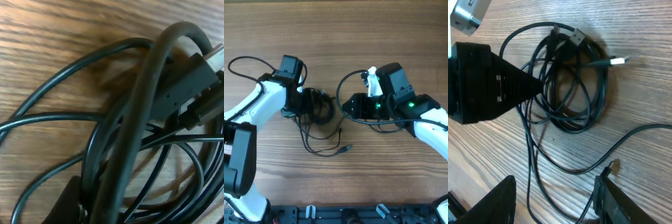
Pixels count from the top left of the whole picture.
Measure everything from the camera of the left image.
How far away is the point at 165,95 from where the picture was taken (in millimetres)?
85

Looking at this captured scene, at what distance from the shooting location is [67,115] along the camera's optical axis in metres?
0.093

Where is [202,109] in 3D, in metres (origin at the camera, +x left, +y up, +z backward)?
(-0.038, 0.001, -0.098)

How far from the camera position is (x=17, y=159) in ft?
0.316

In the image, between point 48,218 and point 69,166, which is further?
point 69,166

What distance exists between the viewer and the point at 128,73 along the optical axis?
99mm

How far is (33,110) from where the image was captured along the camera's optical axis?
0.296 feet

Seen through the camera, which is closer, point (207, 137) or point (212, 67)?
point (212, 67)

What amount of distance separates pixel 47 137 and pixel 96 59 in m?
0.042

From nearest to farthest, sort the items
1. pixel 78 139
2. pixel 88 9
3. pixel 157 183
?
1. pixel 88 9
2. pixel 78 139
3. pixel 157 183

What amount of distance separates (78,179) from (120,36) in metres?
0.062

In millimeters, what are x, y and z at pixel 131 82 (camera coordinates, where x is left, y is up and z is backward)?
(-8, 14, -101)

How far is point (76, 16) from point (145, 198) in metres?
0.107

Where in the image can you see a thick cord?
(141, 125)

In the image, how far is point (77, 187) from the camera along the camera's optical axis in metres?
0.080

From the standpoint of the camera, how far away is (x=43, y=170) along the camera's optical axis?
0.339ft

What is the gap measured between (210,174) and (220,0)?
93 millimetres

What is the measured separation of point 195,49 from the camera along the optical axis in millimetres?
106
